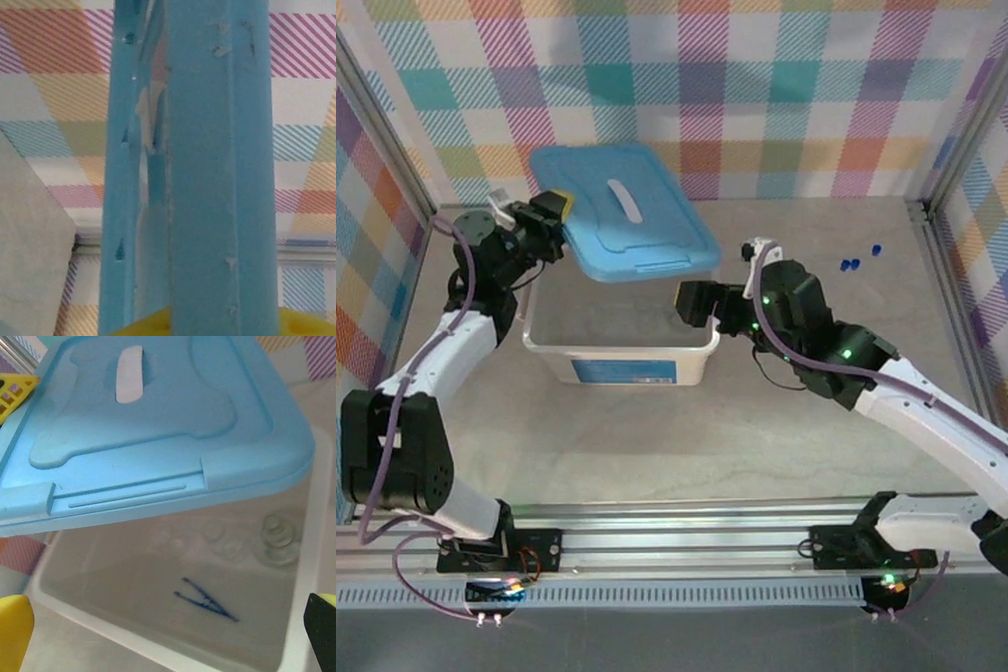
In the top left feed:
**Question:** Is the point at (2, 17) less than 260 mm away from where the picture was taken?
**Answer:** No.

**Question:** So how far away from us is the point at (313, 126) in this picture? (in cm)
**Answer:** 52.9

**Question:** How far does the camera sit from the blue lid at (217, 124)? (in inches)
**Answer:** 2.3

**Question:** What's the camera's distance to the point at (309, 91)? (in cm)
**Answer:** 47.6

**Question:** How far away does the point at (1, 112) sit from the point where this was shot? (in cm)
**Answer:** 57.4

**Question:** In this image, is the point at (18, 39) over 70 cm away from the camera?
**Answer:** No.

